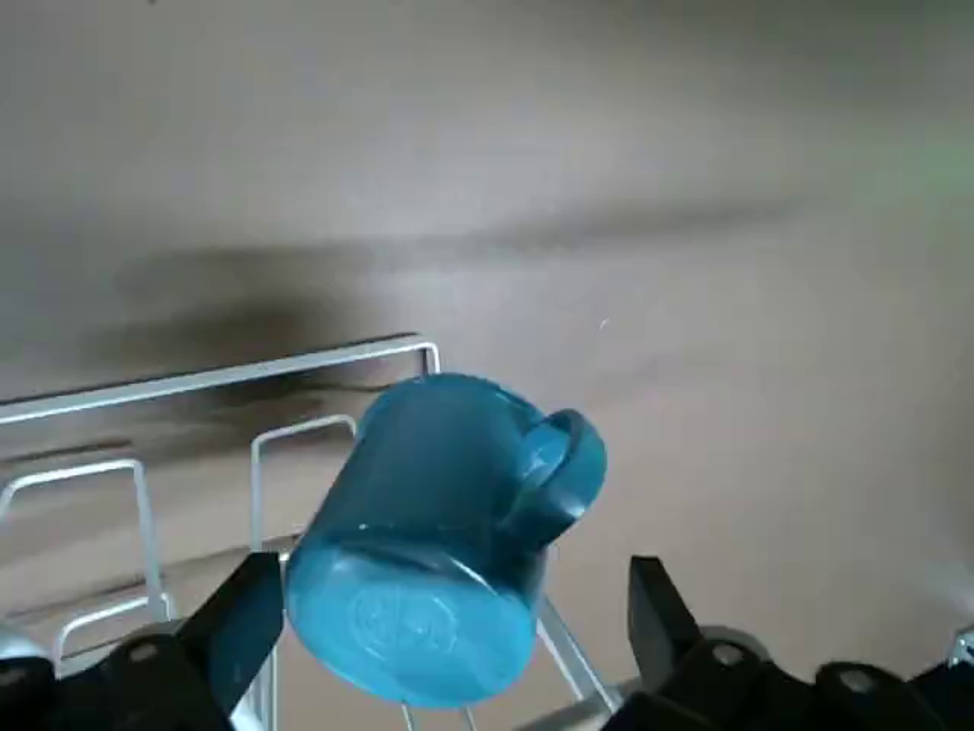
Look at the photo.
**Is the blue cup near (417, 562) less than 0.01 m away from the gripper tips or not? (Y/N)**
N

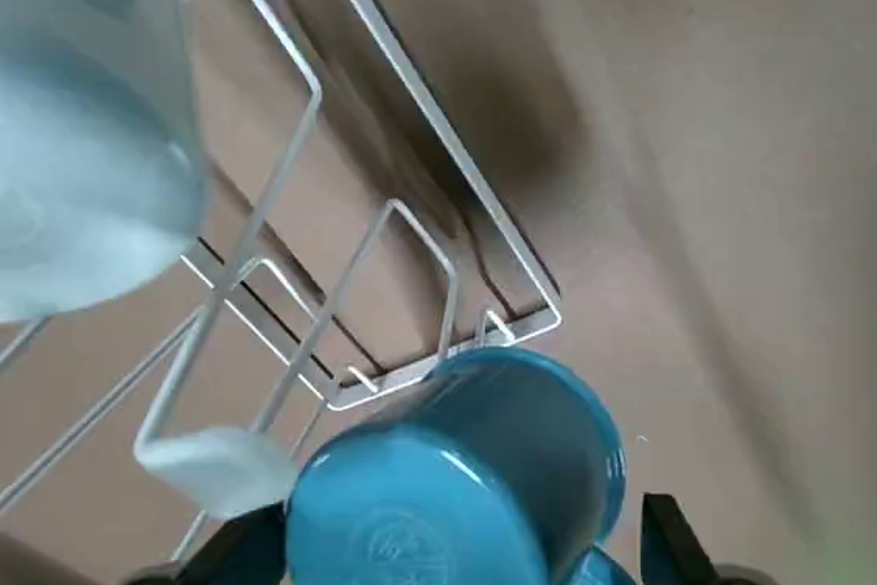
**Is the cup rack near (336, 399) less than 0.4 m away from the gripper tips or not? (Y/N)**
Y

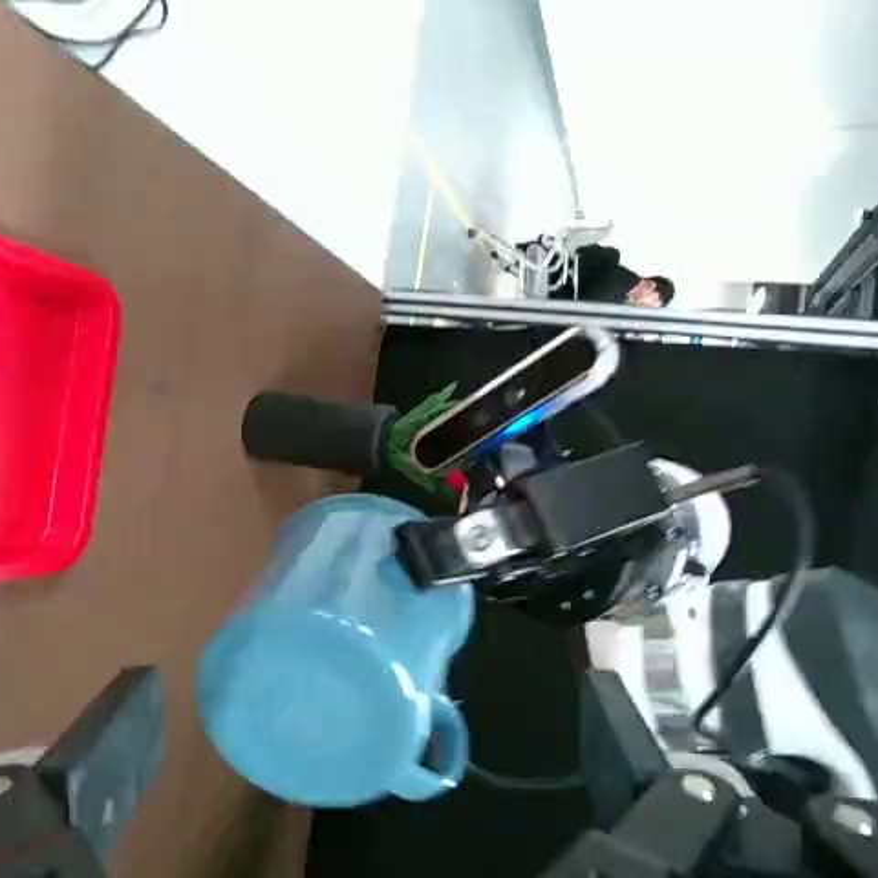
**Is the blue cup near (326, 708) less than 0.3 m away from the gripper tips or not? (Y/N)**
Y

